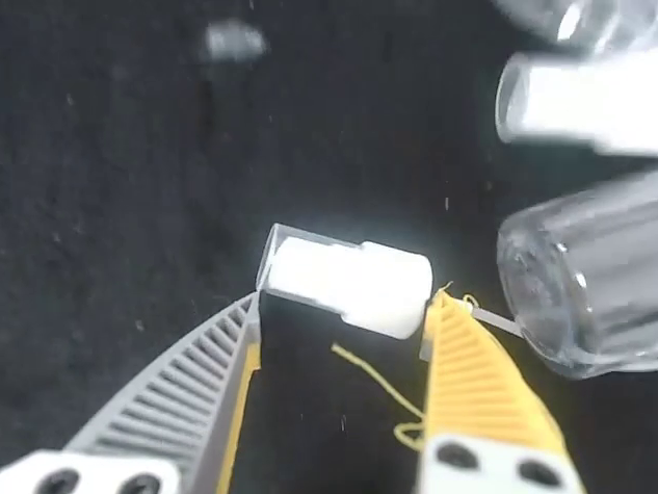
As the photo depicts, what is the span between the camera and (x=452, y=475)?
73mm

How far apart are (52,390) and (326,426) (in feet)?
0.275

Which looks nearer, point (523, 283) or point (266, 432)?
point (523, 283)

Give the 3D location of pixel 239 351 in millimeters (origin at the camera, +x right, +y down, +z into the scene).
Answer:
(-20, 23, 105)

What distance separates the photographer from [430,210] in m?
0.131

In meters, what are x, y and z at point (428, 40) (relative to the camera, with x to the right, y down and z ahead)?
(0.025, -0.051, 0.118)

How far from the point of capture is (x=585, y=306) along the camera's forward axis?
0.340 feet

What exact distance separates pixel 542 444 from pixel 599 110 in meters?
0.077

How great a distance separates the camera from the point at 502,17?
0.386 feet

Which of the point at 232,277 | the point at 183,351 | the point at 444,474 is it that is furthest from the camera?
the point at 232,277

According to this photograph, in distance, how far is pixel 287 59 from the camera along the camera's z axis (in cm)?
11.7

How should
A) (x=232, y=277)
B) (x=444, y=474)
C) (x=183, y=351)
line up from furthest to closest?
1. (x=232, y=277)
2. (x=183, y=351)
3. (x=444, y=474)

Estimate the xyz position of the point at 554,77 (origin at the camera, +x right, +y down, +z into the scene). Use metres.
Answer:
(0.052, -0.039, 0.111)

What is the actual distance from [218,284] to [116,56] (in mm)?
64

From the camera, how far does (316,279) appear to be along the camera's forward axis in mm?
121

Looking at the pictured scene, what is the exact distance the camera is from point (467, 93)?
0.122 metres

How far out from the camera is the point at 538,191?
0.132 m

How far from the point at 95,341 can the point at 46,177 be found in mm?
48

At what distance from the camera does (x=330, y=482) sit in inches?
6.15

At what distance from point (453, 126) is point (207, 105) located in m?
0.064

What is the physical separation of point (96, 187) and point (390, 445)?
0.384 ft

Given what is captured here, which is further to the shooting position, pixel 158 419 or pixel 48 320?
pixel 48 320

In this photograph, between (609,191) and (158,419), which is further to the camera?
(609,191)
